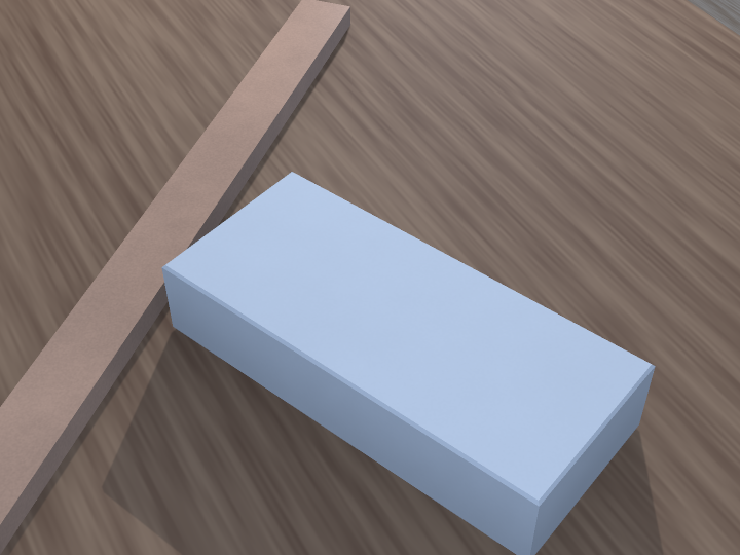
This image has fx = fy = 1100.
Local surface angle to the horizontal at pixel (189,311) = 90°
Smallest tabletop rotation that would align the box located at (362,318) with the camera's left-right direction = 39°
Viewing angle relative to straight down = 45°
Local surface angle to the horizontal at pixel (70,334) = 0°
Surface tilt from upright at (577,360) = 90°
